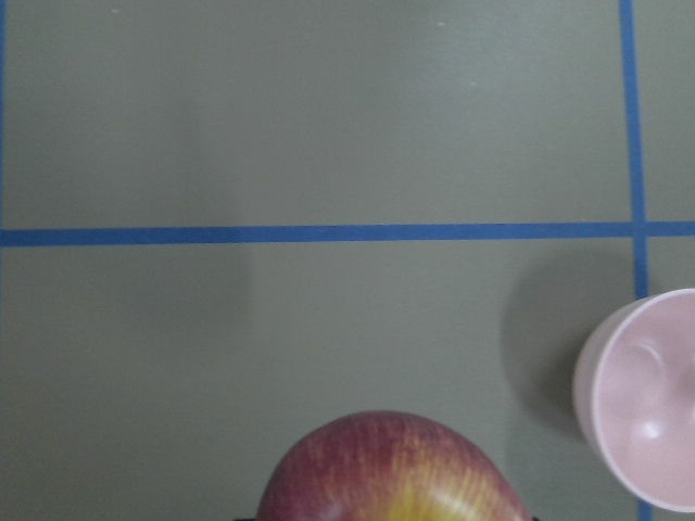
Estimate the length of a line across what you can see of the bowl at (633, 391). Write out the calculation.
Real size ~ 10.5 cm
Edges: (634, 302), (634, 494)
Size in the image = 494 - 302 = 192 px
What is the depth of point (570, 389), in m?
0.32
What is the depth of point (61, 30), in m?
0.30
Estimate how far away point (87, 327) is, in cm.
29.0
